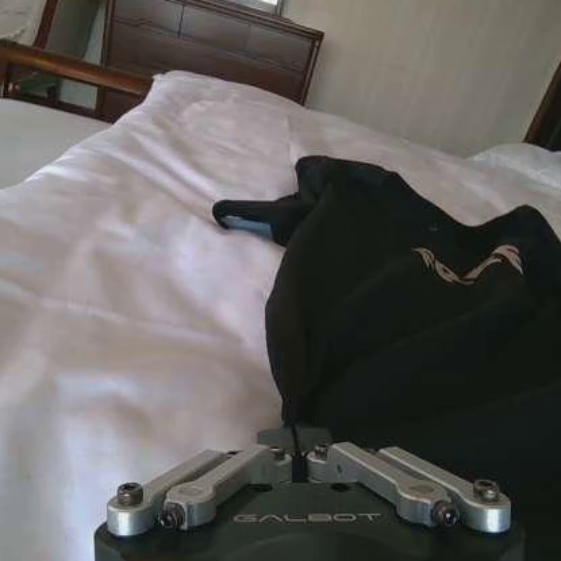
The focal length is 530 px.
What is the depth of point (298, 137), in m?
1.011
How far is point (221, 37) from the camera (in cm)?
282.3
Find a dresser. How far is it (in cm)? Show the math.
Location: (165, 27)
Opposite edges: (108, 20), (315, 58)
Size in pixels = sqrt((315 - 108)^2 + (58 - 20)^2) = 210 px
Actual size ≈ 111.6 cm
Depth = focal length * actual size / size in pixels = 530 * 111.6 / 210 = 281.7 cm
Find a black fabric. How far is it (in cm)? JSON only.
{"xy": [360, 322], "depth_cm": 33.8}
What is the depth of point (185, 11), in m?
2.766
